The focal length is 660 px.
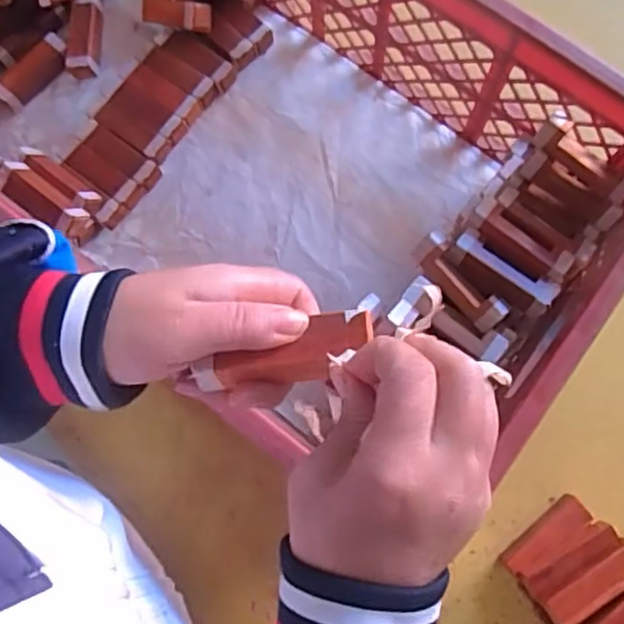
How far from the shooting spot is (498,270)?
459 millimetres

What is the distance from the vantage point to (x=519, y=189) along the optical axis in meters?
0.482

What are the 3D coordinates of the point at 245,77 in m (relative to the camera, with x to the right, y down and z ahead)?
(-0.060, -0.221, 0.597)

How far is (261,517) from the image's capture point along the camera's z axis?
55.4 cm

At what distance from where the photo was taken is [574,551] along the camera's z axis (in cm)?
49.7

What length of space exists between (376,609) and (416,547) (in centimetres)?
2.6

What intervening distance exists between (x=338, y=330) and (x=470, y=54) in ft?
0.997

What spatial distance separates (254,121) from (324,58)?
0.298ft

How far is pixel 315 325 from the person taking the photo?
0.288 metres

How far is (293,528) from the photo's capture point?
26.3cm

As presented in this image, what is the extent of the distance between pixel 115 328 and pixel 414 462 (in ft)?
0.418

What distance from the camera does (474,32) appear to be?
453mm

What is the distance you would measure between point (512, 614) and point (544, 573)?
0.058 meters

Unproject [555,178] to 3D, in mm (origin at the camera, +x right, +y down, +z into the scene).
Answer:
(183, -101, 475)

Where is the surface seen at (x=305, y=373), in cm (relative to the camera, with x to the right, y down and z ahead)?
(-0.2, 2.5, 29.3)

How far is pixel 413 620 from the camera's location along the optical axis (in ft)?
0.823

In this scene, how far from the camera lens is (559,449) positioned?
1.821 feet

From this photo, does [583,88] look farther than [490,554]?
No

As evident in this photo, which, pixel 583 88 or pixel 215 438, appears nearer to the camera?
pixel 583 88

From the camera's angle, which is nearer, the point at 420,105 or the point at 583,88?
the point at 583,88

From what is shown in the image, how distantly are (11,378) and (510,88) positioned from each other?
0.390 metres
